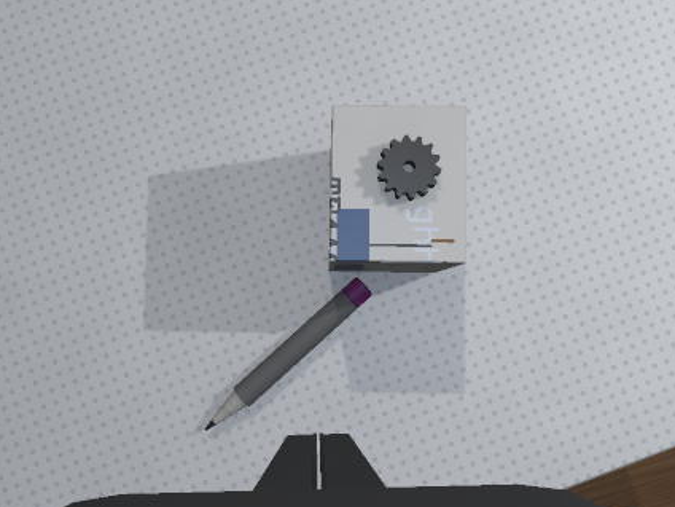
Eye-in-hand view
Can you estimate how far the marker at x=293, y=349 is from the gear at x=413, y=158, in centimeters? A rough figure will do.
~15 cm
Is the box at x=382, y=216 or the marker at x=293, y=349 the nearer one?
the box
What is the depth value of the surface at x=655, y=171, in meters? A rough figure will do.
~0.44 m
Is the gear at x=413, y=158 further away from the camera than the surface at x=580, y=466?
no
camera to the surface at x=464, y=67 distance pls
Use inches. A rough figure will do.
~17 in
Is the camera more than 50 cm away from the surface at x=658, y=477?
yes
